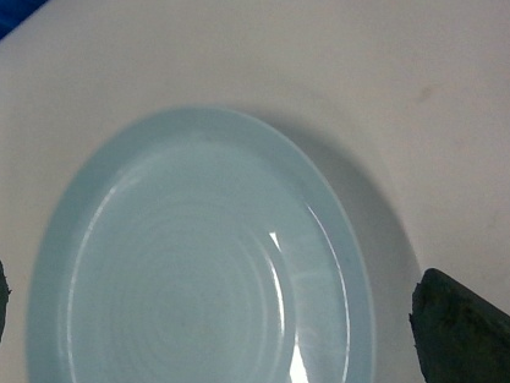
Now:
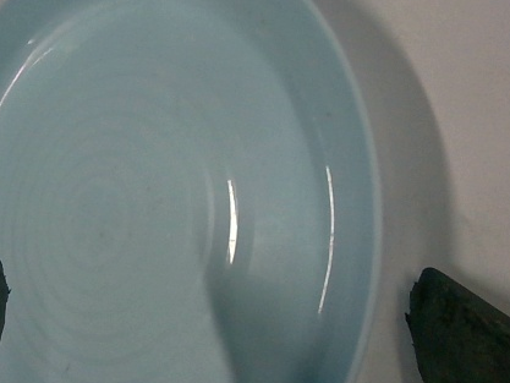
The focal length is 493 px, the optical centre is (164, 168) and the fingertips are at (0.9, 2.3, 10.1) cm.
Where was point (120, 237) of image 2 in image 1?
[197, 328]
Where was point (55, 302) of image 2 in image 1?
[148, 374]
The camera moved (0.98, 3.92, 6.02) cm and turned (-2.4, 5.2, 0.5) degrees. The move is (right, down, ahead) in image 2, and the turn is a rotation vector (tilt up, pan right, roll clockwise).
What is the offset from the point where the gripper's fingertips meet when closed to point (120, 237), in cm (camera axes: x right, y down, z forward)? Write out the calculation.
In image 1: (197, 328)
Lens distortion: small
Without the rotation = (197, 328) rotated by (2.4, -5.2, -0.5) degrees = (153, 305)
Shift in y = 305 − 237 = 68 px
Pixels from centre = 305 − 168 = 137 px
Depth = (focal length × move down − pixels from centre × move ahead) / shift = (493 × 3.92 − 137 × 6.02) / 68 = (1932.56 − 824.74) / 68 = 1107.82 / 68 = 16.3 cm
Right of the camera = (x − centre x) × depth / focal length = (120 − 164) × 16.3 / 493 = -1.5 cm
Down from the camera = (y − centre y) × depth / focal length = (237 − 168) × 16.3 / 493 = 2.3 cm
From the fingertips = (right, down, depth) − fingertips = (-1.5, 2.3, 16.3) − (0.9, 2.3, 10.1) = (-2.4, 0.0, 6.2) cm
Between the fingers? no
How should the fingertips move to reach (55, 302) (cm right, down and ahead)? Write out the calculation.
In image 1: (148, 374)
Lens distortion: small
Without the rotation = (148, 374) rotated by (2.4, -5.2, -0.5) degrees = (105, 352)
Shift in x = 105 − 55 = 50 px
Pixels from centre = 105 − 164 = -59 px
Depth = (focal length × move right − pixels from centre × move ahead) / shift = (493 × 0.98 − (-59) × 6.02) / 50 = (483.14 − (-355.18)) / 50 = 838.32 / 50 = 16.8 cm
Right of the camera = (x − centre x) × depth / focal length = (55 − 164) × 16.8 / 493 = -3.7 cm
Down from the camera = (y − centre y) × depth / focal length = (302 − 168) × 16.8 / 493 = 4.6 cm
From the fingertips = (right, down, depth) − fingertips = (-3.7, 4.6, 16.8) − (0.9, 2.3, 10.1) = (-4.6, 2.3, 6.7) cm
Between the fingers? no
